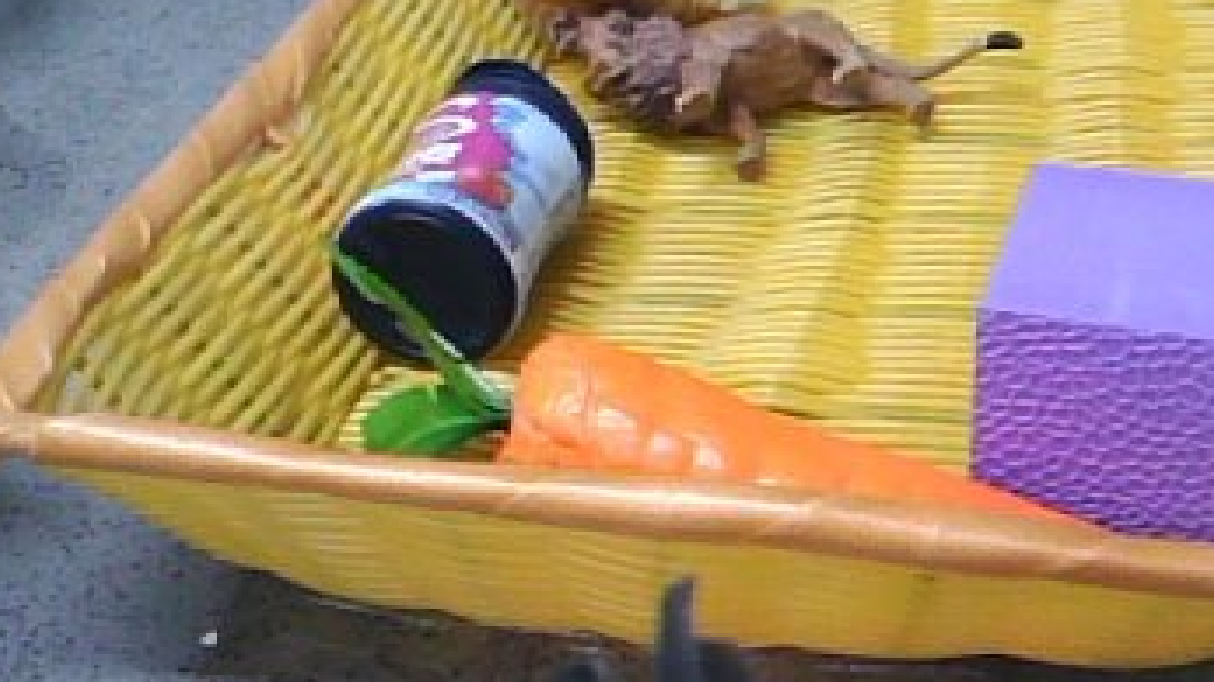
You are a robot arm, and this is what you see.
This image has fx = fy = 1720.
Q: Does the small can at x=481, y=197 have a width larger than 0.03 metres? Write 1 for yes and 0 for no.
A: 1
Q: the brown toy animal at x=722, y=75 or the small can at x=481, y=197 nearer to camera
A: small can
Q: Along the viewing direction, how far away is the textured purple block at x=1152, y=320? [m] Digits only.
A: 0.315
